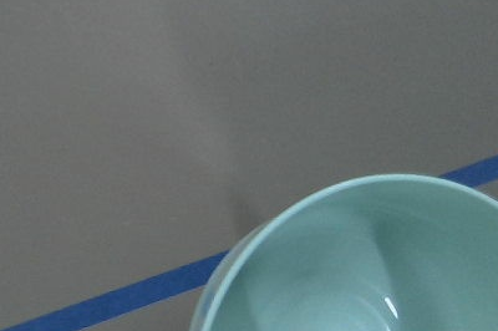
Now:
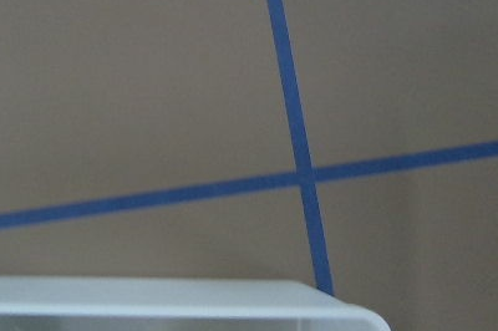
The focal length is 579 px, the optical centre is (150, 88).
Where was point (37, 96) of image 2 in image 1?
out of view
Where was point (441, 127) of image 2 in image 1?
out of view
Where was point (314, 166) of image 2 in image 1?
out of view
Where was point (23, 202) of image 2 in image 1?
out of view
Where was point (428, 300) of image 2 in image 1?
out of view
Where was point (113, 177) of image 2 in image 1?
out of view
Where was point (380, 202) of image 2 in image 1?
out of view
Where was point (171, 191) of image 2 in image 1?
out of view
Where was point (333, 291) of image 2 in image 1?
out of view
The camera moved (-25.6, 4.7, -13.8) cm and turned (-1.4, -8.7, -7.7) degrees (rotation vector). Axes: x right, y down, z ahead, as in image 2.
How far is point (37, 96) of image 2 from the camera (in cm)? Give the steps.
Same point in image 1: out of view, so can't triangulate
Estimated depth ≈ 37.6 cm
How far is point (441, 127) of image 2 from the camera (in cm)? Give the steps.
Same point in image 1: out of view, so can't triangulate
Estimated depth ≈ 37.0 cm
